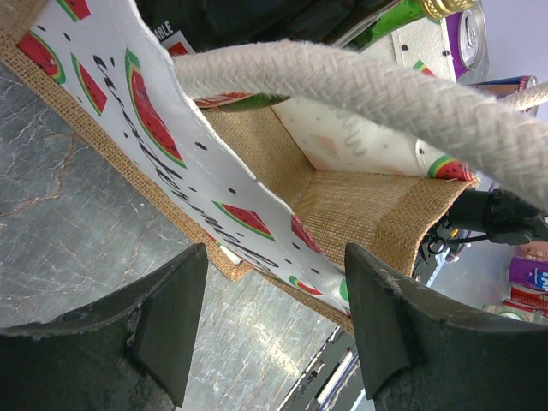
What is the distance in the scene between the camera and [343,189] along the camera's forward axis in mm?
266

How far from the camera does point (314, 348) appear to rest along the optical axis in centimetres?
36.8

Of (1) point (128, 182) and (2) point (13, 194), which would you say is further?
(1) point (128, 182)

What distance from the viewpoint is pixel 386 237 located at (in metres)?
0.197

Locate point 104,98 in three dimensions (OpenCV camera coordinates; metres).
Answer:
(-0.083, -0.051, 0.158)

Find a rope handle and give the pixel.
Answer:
[360, 86]

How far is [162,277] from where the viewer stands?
0.335ft

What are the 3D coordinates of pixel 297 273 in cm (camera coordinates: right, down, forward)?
(0.9, 3.5, 17.1)

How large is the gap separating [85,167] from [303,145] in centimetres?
17.3

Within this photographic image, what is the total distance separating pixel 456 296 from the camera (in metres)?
0.609

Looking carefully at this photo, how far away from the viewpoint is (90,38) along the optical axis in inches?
4.75

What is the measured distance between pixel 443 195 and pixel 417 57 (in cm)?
8.3

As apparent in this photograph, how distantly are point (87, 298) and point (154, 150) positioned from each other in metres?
0.131

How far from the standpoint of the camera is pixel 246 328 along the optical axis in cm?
30.2

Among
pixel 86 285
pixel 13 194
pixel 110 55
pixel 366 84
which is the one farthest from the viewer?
pixel 86 285

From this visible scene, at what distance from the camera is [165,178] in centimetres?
16.6

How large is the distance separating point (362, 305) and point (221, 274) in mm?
183

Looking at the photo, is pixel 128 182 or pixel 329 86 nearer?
pixel 329 86
